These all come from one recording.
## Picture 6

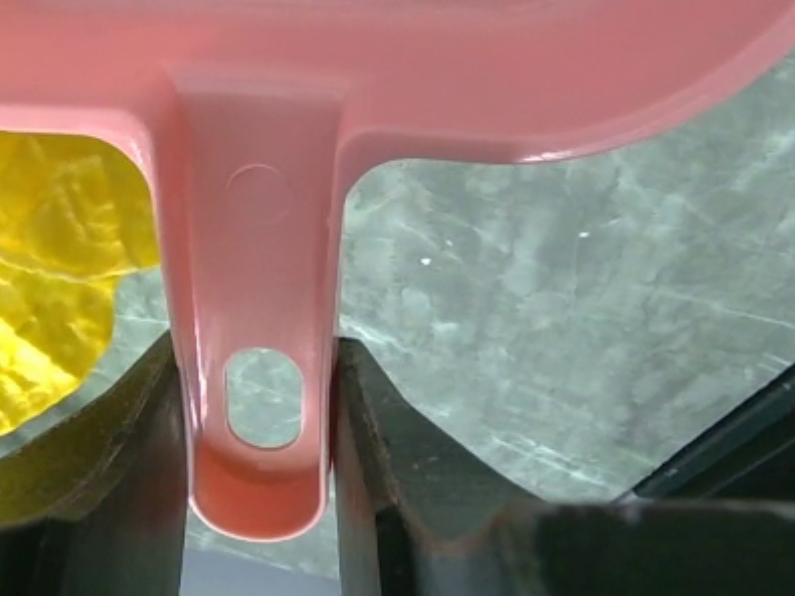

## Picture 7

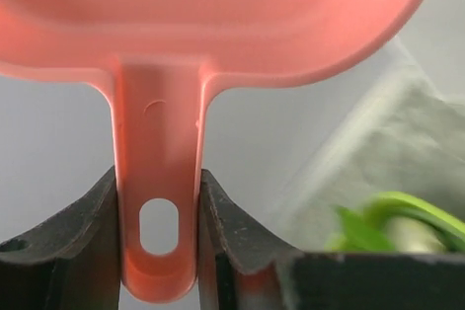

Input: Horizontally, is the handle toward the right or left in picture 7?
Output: left
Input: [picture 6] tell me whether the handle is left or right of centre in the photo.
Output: left
